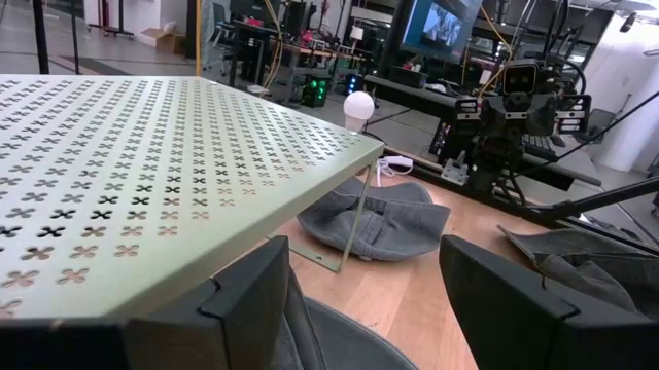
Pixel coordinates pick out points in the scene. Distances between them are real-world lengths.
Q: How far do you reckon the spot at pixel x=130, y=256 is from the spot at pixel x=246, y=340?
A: About 5.7 cm.
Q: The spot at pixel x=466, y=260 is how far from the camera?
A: About 8.8 cm.
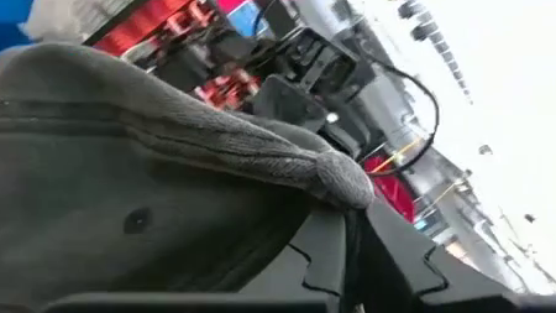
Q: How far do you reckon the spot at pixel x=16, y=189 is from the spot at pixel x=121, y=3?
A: About 270.9 cm.
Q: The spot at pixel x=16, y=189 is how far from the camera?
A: About 12.5 cm.
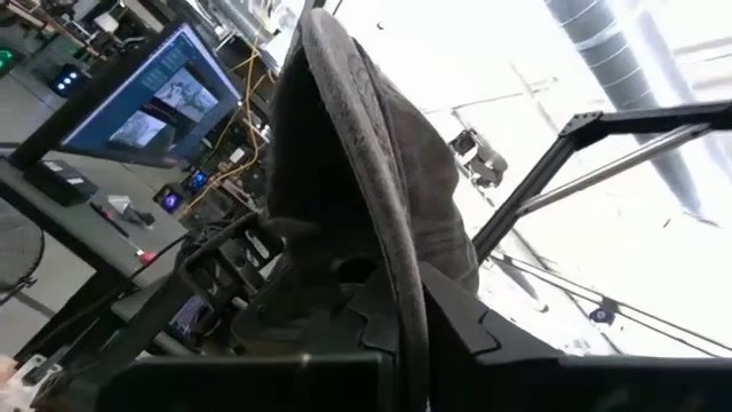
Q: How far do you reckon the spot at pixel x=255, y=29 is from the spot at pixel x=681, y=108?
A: About 519.6 cm.
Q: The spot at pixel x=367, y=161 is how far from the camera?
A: About 8.3 cm.
